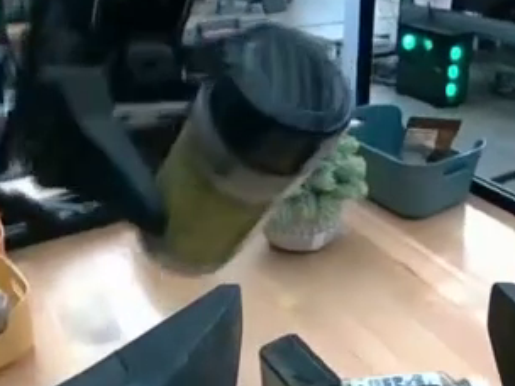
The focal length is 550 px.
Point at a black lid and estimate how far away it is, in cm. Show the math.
Pixel: (280, 90)
Endpoints: (227, 43), (320, 144)
Span in pixels = sqrt((320 - 227)^2 + (144 - 43)^2) = 137 px
True span: about 4.3 cm
Distance from the camera = focal length * true span / span in pixels = 550 * 4.3 / 137 = 17.3 cm
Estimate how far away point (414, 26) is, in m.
3.934
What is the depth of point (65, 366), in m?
0.464
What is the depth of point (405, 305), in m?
0.540
